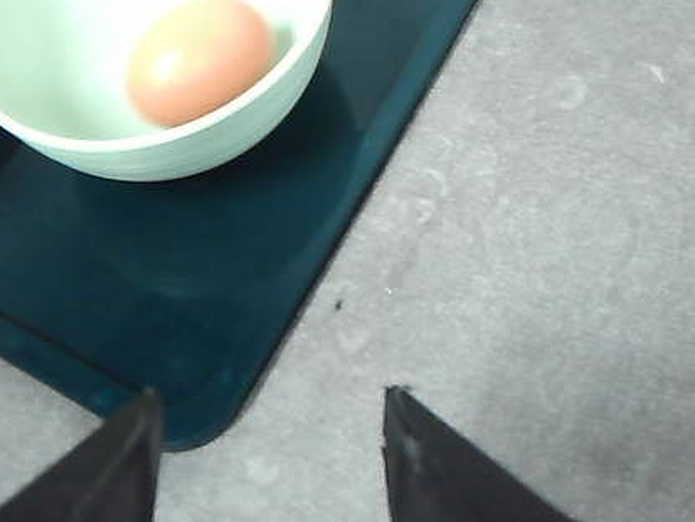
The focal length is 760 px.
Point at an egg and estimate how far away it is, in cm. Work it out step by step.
Pixel: (199, 59)
Opposite edges: (126, 92), (268, 21)
Size in the image = sqrt((268 - 126)^2 + (92 - 21)^2) = 159 px
Physical size: about 5.7 cm
Depth = focal length * physical size / size in the image = 760 * 5.7 / 159 = 27.2 cm
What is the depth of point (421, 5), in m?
0.307
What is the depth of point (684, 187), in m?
0.256
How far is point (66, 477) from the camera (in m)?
0.094
